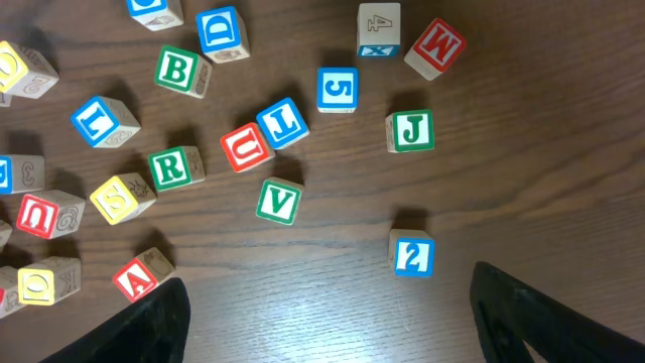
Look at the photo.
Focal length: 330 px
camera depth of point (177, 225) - 28.9 cm
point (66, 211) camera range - 26.9 cm
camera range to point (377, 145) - 27.7 cm
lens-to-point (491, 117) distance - 27.2 cm
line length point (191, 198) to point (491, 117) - 26.5 cm
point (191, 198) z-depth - 28.7 cm
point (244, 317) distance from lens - 29.4 cm
